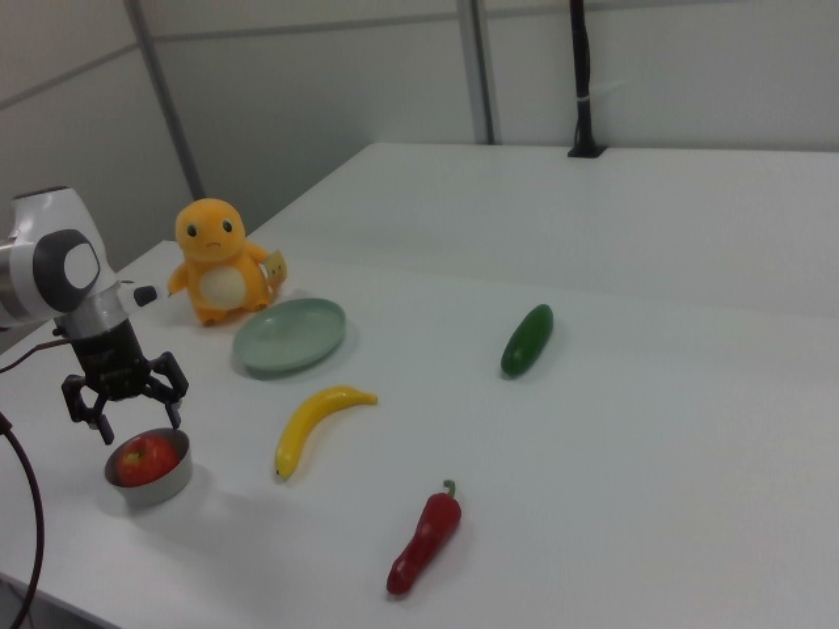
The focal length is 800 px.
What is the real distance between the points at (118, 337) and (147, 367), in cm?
6.1
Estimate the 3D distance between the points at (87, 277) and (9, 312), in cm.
8.8
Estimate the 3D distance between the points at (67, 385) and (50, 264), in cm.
23.7
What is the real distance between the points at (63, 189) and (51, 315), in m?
0.157
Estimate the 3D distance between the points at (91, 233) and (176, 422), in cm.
27.8
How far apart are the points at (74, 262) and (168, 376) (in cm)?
21.7
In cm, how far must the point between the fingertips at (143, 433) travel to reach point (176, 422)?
5.2
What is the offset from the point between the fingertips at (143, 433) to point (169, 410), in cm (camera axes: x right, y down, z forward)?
4.3, -3.3, -2.2
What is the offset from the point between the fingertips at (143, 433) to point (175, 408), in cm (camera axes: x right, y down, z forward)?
4.8, -3.6, -1.8
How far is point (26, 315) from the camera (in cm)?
87.0
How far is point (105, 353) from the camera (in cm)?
99.4
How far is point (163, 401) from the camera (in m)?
1.054
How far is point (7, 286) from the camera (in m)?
0.847
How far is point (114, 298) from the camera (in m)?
0.986
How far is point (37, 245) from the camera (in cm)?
85.6
